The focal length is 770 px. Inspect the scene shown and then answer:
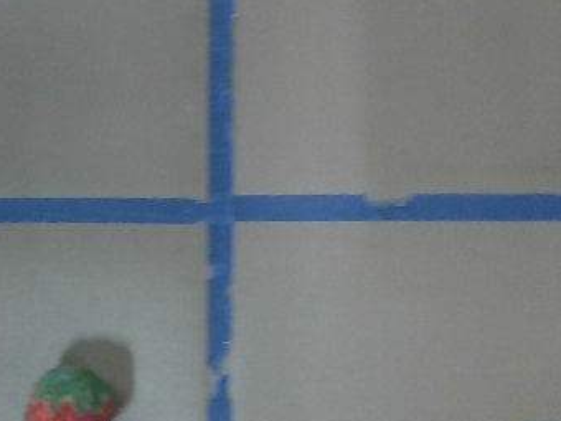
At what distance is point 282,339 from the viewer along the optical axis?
11.45 inches

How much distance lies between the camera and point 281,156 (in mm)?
284

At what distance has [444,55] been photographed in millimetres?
276

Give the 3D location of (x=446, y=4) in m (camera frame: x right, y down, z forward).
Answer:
(0.059, -0.073, 0.274)

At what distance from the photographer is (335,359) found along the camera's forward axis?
0.29 metres

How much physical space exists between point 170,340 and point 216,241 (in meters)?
0.04

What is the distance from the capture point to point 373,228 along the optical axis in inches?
11.20

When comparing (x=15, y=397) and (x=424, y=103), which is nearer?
(x=424, y=103)

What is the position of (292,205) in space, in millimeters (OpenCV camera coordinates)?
(4, -2, 285)

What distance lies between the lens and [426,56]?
0.28m

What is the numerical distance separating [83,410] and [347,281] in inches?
4.18

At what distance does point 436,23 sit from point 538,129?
52 millimetres

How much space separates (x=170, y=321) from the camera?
0.29 meters

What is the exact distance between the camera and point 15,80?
287 mm

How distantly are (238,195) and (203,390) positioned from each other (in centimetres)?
7.6

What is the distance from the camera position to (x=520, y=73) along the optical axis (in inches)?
10.82

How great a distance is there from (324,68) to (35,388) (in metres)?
0.16

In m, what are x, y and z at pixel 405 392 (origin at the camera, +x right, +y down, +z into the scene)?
(0.045, 0.067, 0.290)

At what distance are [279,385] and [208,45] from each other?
130 millimetres
